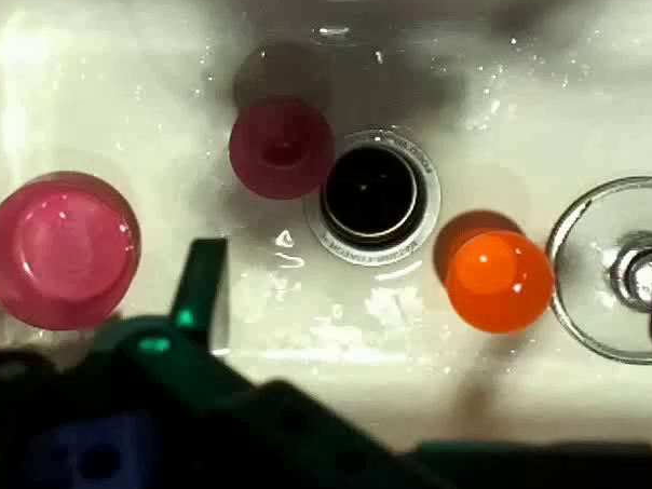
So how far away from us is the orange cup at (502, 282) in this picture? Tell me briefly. Estimated at 568 mm.
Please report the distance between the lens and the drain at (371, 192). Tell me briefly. About 657 mm.
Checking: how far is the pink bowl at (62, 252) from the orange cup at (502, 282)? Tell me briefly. ~357 mm
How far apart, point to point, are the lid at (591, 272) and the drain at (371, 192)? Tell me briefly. I get 187 mm.
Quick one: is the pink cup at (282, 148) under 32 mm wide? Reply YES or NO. NO
